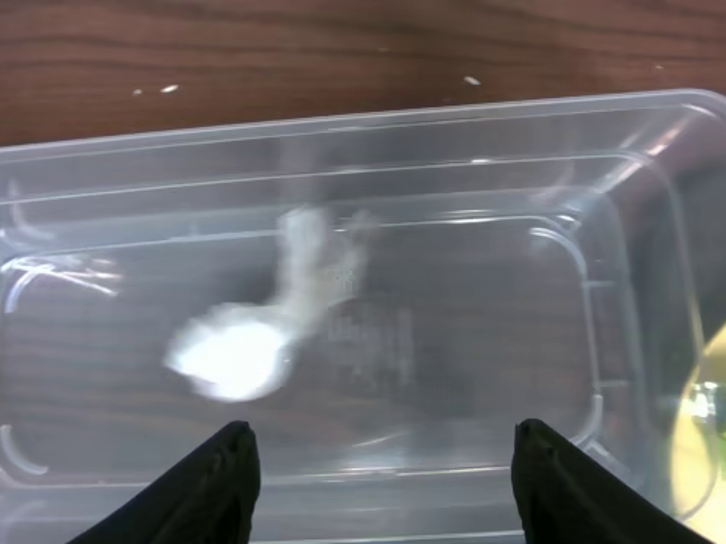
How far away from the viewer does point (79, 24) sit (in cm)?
28.0

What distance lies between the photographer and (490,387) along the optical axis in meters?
0.22

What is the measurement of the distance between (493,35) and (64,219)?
23.8cm

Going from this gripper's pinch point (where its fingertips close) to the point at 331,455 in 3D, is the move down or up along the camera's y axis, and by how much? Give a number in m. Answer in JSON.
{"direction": "down", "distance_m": 0.050}

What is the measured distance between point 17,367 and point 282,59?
207mm

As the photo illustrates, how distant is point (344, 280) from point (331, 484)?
0.09 meters

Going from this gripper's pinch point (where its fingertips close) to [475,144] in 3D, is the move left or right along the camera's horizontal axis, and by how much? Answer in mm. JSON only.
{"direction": "right", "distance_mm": 34}

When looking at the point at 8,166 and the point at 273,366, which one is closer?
the point at 8,166

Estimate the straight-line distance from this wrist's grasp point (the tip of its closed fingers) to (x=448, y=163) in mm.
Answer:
110

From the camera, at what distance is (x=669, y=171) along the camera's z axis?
156mm

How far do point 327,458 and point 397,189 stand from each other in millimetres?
128

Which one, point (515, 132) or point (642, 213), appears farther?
point (642, 213)

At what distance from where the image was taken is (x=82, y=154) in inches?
6.24

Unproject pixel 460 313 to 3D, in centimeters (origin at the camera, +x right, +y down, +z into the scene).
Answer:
(4.6, 2.0, 23.0)

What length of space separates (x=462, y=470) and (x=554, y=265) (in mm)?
104

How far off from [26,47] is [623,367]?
357 mm

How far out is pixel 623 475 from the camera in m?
0.21

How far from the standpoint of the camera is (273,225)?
0.799 ft

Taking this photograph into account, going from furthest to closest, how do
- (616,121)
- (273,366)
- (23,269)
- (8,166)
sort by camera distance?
1. (23,269)
2. (273,366)
3. (8,166)
4. (616,121)

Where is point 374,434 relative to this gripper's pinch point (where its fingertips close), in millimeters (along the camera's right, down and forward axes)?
(3, 41, 130)

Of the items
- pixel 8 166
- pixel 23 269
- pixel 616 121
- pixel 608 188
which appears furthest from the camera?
pixel 23 269

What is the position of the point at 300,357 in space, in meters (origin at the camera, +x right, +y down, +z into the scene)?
(-0.030, 0.041, 0.235)

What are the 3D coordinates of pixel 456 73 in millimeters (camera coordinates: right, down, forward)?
(48, -103, 253)

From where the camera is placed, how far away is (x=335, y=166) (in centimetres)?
17.4

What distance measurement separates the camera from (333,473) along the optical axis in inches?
8.81

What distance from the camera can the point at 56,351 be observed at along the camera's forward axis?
9.73 inches

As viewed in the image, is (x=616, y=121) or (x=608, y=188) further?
(x=608, y=188)
